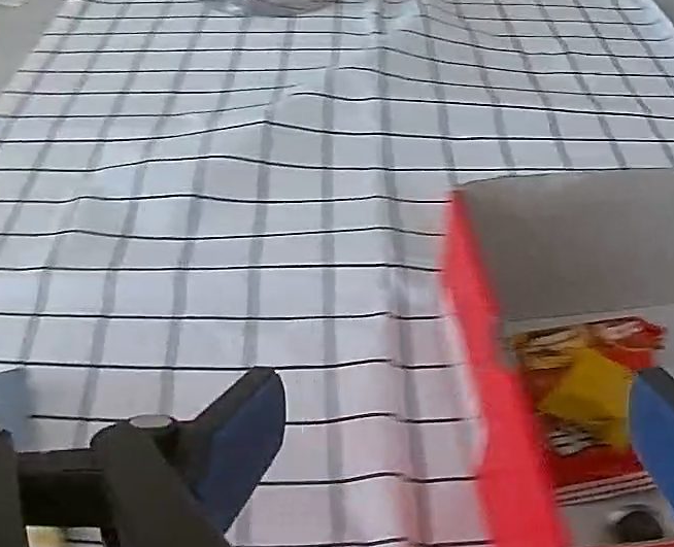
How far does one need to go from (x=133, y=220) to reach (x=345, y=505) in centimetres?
26.7

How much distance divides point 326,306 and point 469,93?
27.1 centimetres

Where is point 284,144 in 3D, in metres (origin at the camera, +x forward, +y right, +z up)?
(0.598, -0.042, 0.100)

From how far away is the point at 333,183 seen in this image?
0.577m

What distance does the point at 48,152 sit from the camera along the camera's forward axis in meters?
0.604

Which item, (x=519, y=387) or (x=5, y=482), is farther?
(x=519, y=387)

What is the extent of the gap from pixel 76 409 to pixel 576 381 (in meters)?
0.281

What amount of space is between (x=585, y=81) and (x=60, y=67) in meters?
0.512

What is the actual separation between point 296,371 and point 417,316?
0.086 meters

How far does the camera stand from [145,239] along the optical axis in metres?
0.533

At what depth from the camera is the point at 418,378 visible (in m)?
0.449

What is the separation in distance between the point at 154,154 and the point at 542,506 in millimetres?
426

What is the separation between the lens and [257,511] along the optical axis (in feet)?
1.268

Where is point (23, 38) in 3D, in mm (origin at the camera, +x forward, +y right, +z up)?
(755, -345, 240)

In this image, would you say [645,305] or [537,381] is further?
[645,305]

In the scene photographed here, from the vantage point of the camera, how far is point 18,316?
479 mm

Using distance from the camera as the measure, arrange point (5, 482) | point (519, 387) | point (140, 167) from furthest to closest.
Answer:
point (140, 167), point (519, 387), point (5, 482)

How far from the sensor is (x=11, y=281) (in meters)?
0.500

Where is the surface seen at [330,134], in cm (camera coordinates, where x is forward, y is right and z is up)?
(61.1, -0.6, 11.1)

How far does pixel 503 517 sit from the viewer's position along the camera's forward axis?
13.42 inches

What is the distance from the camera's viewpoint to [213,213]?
21.65 inches

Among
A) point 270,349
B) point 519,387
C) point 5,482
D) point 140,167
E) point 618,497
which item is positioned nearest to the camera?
point 5,482
